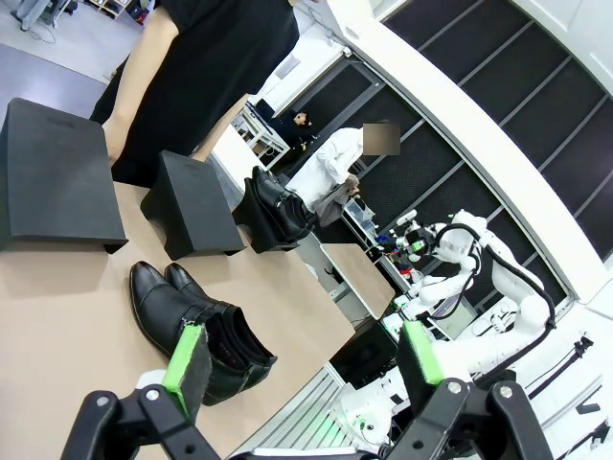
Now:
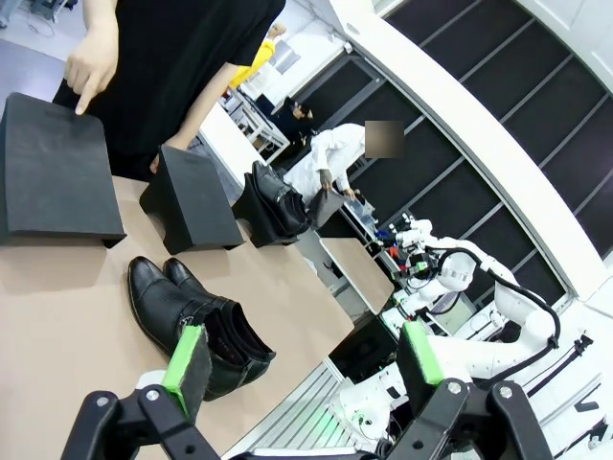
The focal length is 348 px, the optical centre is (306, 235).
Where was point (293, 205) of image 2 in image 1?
[293, 210]
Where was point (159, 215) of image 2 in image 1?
[160, 220]
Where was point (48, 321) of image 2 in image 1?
[50, 326]
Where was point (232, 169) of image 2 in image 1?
[232, 174]
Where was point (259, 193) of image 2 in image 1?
[259, 198]
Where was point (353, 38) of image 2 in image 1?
[353, 43]
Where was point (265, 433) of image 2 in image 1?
[267, 439]
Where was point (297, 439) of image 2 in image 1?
[298, 444]
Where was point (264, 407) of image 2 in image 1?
[266, 411]
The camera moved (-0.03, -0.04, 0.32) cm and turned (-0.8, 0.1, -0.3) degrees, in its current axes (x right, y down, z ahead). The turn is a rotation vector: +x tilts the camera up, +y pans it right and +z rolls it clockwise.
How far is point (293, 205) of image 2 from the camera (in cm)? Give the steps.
Same point in image 1: (293, 210)
Lens distortion: small
With the camera's turn undone = (293, 210) rotated by (0.8, -0.1, 0.3) degrees = (293, 205)
Disparity in x = 293 - 293 = 0 px, too small to triangulate
Depth ~ 111.2 cm
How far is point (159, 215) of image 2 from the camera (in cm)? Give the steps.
Same point in image 1: (160, 220)
Lens distortion: too large to triangulate
Depth ~ 70.3 cm
